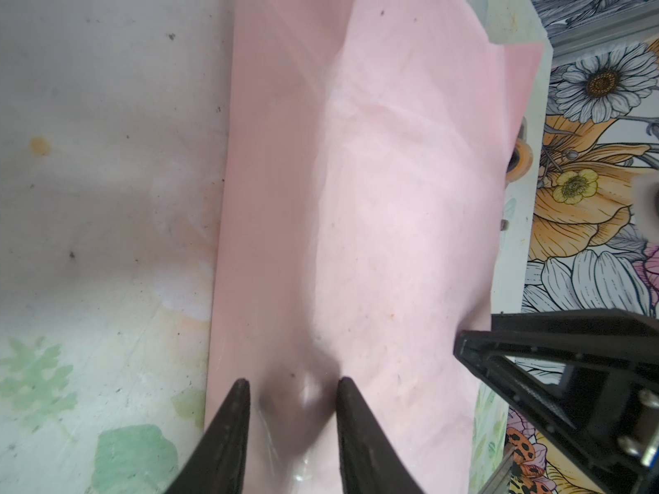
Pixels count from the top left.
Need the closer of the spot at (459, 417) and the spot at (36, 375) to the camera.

spot at (36, 375)

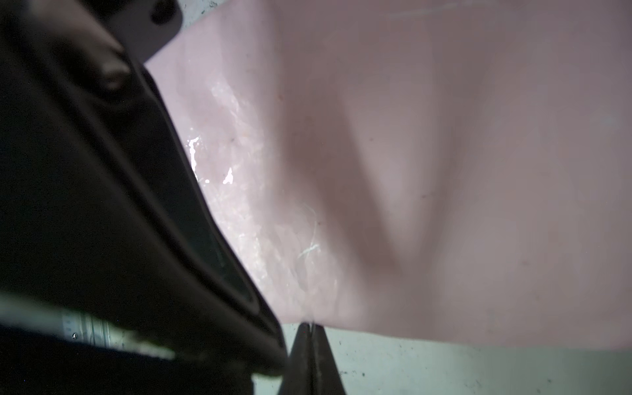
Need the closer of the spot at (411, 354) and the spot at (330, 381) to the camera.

spot at (330, 381)

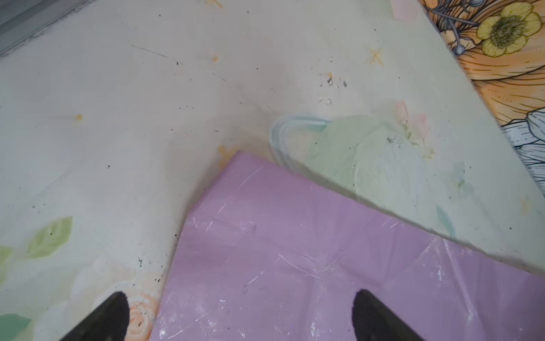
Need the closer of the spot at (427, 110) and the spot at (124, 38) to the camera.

spot at (124, 38)

